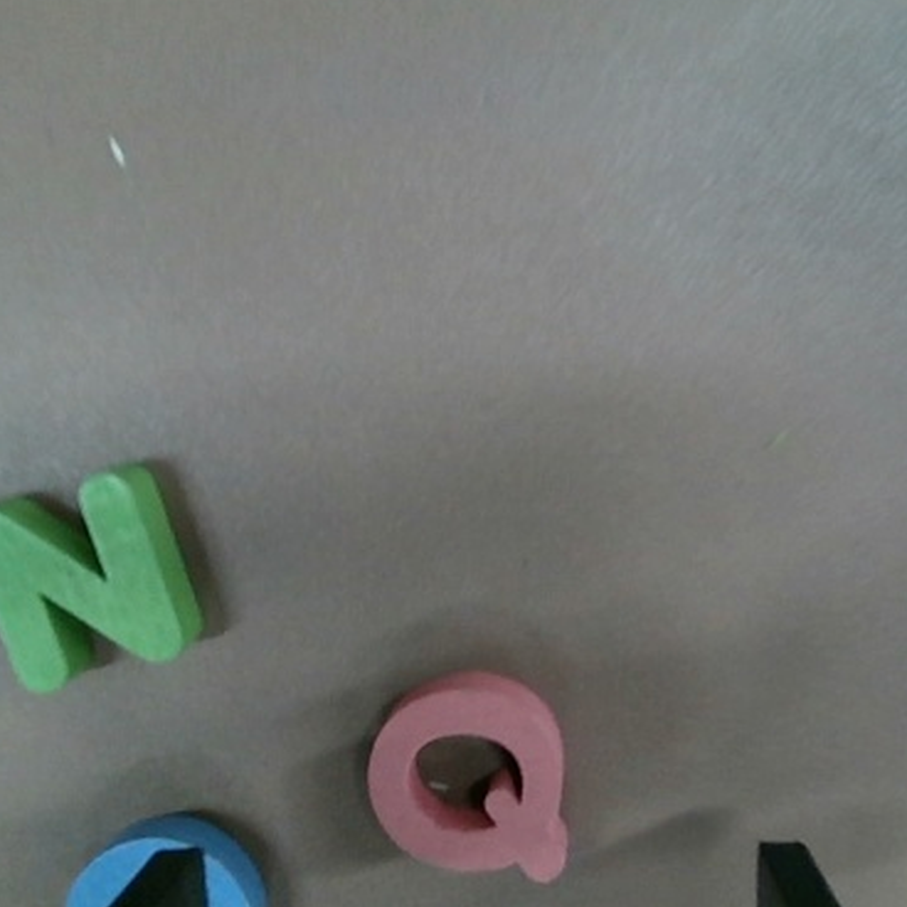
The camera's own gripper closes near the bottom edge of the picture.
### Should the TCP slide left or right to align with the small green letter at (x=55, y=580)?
Left.

